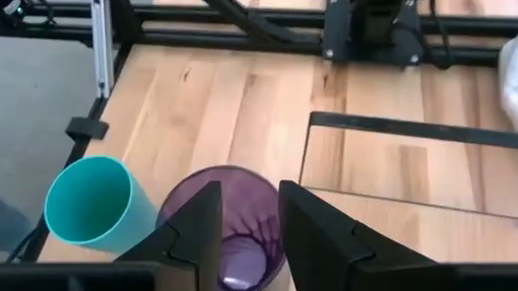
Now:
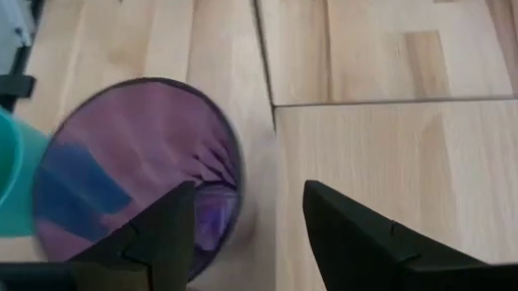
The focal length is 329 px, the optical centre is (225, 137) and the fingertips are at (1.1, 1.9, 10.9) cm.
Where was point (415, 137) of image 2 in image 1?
[398, 228]
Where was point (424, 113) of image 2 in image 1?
[406, 211]
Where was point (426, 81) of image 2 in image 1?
[412, 187]
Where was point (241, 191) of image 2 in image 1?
[272, 253]
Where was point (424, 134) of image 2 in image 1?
[404, 227]
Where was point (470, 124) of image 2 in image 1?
[439, 225]
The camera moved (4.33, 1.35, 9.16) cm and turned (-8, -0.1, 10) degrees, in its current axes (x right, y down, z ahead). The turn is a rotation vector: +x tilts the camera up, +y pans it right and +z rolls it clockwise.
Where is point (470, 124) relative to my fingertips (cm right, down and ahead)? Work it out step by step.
In image 1: (439, 225)
Lens distortion: small
Without the rotation = (439, 225) rotated by (8, 0.1, -10) degrees = (444, 140)
Parallax in x = 444 - 470 = -26 px
Pixels from centre = 444 - 225 = 219 px
Depth = (focal length * move right - pixels from centre * move ahead) / parallax = (329 * 4.33 - 219 * 9.16) / (-26) = (1424.57 - 2006.04) / (-26) = -581.47 / (-26) = 22.4 cm
Right of the camera ≈ 17.0 cm
Down from the camera ≈ -0.9 cm
Offset = (right, down, depth) - fingertips = (17.0, -0.9, 22.4) - (1.1, 1.9, 10.9) = (15.9, -2.8, 11.5) cm
If I closed now, would that point be between the fingertips? no
